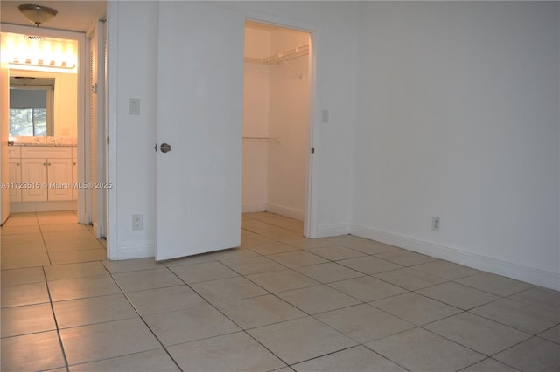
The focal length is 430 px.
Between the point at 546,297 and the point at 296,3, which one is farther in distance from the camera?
the point at 296,3

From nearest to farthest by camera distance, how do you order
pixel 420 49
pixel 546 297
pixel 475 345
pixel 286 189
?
pixel 475 345 < pixel 546 297 < pixel 420 49 < pixel 286 189

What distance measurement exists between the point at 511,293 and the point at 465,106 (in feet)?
4.51

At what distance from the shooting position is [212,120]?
328cm

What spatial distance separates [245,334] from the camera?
1954mm

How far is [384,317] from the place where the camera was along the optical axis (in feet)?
7.24

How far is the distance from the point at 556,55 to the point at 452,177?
1.06 metres

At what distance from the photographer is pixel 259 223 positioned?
15.9 ft

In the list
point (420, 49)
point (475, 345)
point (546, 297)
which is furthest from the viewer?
point (420, 49)

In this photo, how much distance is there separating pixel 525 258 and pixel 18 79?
615 cm

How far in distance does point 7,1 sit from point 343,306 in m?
3.49

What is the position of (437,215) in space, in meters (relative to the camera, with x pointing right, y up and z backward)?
(1.27, -0.24, -3.46)

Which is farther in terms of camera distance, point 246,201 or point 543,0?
point 246,201

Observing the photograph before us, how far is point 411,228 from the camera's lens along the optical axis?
12.1 feet

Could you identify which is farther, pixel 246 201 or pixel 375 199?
pixel 246 201

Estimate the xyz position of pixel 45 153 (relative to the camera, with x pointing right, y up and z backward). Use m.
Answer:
(-2.91, 0.41, -5.30)

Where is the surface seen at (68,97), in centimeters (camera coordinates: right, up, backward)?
(-291, 122, -591)

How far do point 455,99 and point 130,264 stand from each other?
271 centimetres

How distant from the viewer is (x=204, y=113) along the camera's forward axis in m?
3.23

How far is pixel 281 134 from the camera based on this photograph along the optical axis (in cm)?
542

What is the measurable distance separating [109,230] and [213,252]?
0.81 meters

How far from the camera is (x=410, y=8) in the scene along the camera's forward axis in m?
3.67

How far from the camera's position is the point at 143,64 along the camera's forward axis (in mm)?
3148
